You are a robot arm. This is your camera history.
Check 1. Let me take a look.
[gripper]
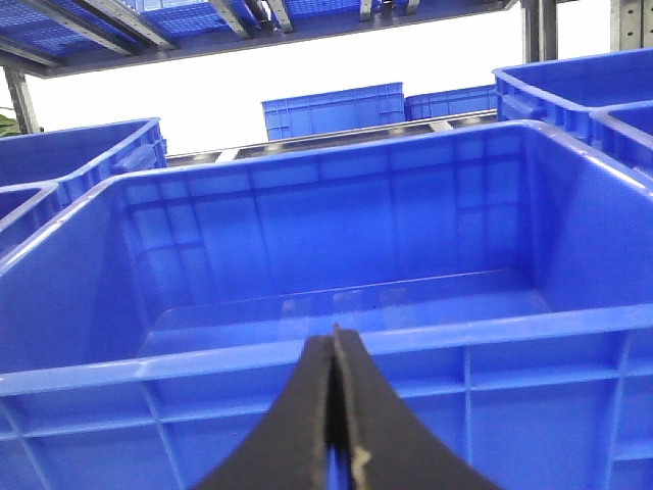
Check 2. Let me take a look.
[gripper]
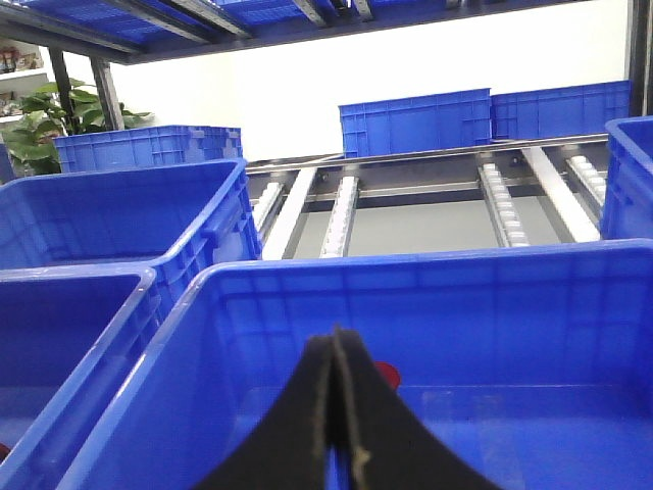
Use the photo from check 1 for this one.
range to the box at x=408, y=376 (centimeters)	22
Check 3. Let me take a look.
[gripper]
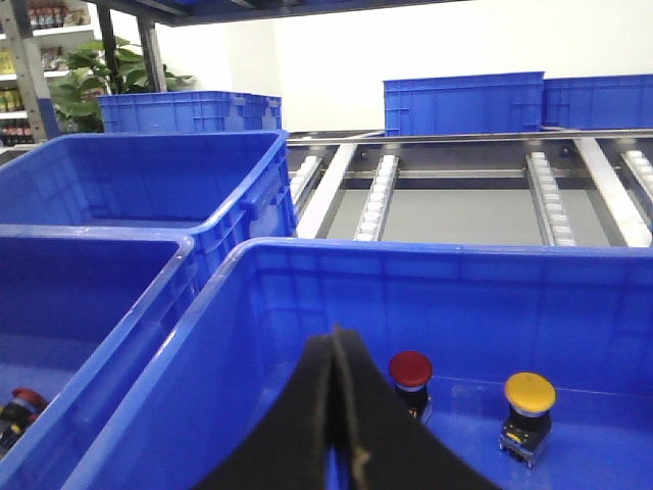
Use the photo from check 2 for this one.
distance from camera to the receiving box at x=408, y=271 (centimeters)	47
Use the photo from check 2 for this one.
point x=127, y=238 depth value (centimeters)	90
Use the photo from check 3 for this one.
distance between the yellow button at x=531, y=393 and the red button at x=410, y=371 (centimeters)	10
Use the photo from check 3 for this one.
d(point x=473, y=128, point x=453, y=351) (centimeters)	108
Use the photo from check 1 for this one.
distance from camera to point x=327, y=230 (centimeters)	53
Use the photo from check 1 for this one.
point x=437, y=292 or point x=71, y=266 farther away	point x=437, y=292
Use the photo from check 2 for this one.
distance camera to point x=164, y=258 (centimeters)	54
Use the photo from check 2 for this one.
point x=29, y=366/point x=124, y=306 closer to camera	point x=124, y=306
